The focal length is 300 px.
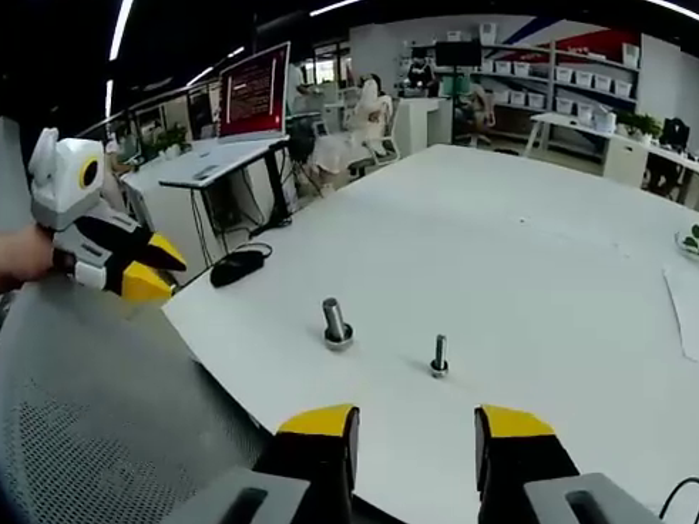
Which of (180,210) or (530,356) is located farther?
(180,210)

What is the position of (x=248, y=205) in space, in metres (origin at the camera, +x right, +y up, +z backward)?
(-0.882, 0.482, -2.470)

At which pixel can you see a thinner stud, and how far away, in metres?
(442, 358), 0.292 metres

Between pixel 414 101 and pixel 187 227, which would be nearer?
pixel 187 227

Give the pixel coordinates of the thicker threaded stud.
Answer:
(336, 322)

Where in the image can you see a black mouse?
(235, 268)

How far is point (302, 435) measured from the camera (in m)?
0.081

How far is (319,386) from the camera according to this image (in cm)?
32.3

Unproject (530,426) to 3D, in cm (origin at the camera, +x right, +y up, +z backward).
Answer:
(5.3, -5.1, -7.0)

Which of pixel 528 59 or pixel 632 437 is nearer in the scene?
pixel 632 437

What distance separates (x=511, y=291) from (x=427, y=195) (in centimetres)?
39.0

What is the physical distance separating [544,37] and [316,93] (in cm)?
407.8

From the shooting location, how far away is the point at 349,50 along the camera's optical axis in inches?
207.10

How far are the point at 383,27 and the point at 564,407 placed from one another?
6.782 metres

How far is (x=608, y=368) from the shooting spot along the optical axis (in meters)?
0.247

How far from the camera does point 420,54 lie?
4.782m

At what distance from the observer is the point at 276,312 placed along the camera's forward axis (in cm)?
44.1

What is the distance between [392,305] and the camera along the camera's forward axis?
1.366 feet

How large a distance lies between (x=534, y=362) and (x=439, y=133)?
4.252m

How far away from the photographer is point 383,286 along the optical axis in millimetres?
452
